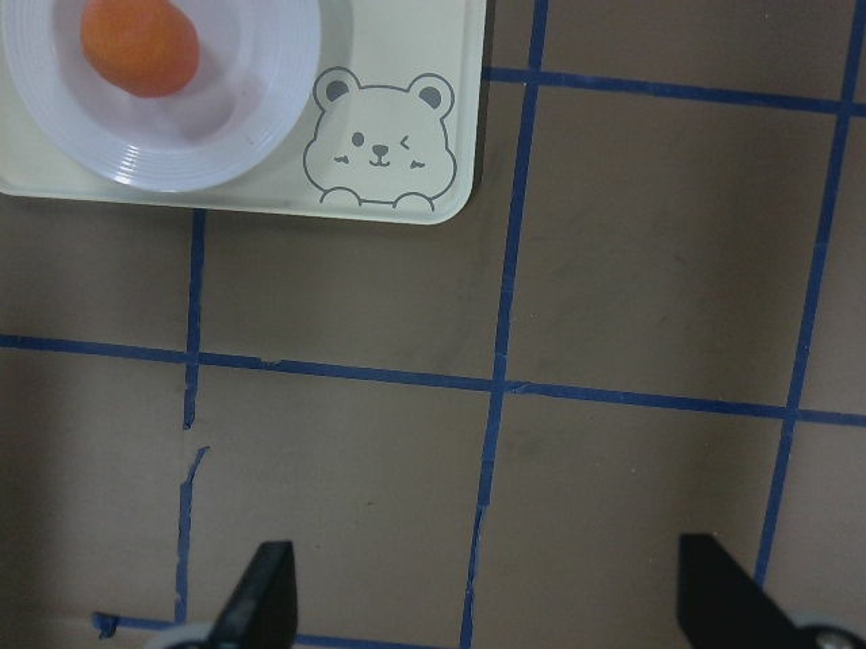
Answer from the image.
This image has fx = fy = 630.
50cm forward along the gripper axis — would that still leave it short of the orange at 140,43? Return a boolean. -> False
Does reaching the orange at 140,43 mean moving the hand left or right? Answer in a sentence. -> Compared with the jaws, the orange at 140,43 is off to the left.
